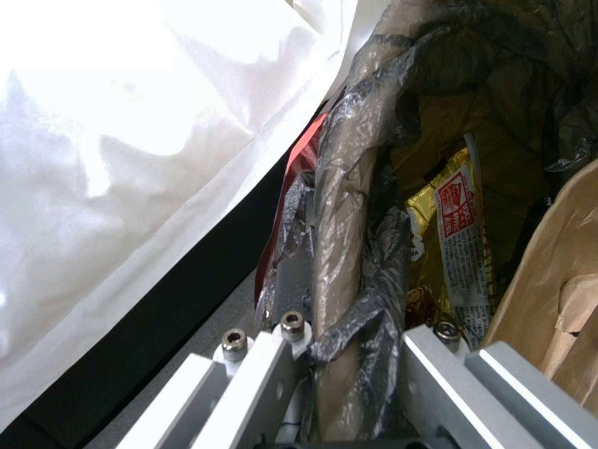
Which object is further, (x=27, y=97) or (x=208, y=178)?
(x=208, y=178)

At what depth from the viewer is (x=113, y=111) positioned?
0.760 ft

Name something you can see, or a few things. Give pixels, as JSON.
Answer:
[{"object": "yellow wrapper", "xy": [446, 249]}, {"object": "red wrapper", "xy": [299, 168]}]

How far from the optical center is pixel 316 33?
1.042ft

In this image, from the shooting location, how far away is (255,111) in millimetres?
304

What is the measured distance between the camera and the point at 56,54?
210 millimetres

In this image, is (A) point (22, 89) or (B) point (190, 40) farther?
(B) point (190, 40)

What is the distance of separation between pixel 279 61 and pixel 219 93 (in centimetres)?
6.7

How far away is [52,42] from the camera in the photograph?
0.208 meters

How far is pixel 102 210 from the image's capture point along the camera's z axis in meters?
0.242

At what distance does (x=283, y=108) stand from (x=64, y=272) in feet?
0.719

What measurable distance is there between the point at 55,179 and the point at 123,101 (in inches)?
2.48

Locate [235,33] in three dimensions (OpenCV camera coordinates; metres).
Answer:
(-0.055, -0.129, 0.274)

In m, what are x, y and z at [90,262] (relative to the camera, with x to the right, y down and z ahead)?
(-0.167, 0.021, 0.247)

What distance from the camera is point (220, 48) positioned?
0.269 m

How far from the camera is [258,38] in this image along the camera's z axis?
0.939 feet

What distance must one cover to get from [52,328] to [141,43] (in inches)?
7.13
